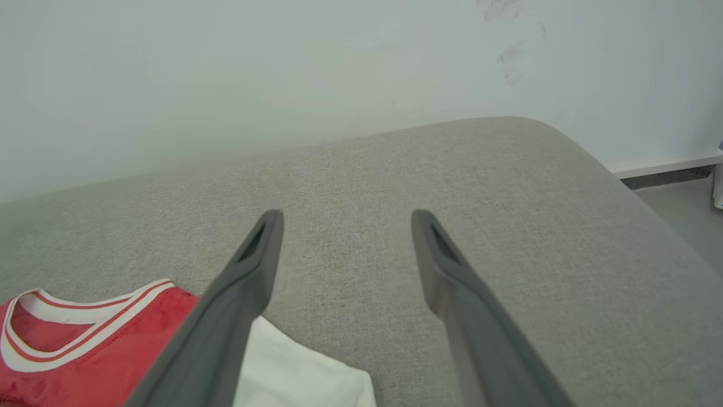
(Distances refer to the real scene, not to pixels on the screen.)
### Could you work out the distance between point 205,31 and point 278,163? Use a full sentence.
The direct distance between point 205,31 and point 278,163 works out to 11 inches.

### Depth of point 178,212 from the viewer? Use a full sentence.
Point 178,212 has a depth from the camera of 14 inches.

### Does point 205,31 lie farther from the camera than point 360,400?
Yes.

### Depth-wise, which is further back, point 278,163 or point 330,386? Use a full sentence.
Between point 278,163 and point 330,386, the greater distance from the camera belongs to point 278,163.

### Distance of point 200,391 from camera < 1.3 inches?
No.

